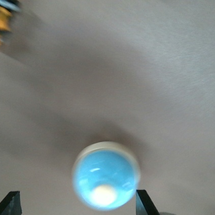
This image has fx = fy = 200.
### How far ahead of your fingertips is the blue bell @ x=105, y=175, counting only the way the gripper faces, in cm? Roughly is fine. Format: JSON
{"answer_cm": 1}

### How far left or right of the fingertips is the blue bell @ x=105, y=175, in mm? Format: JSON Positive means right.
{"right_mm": 24}

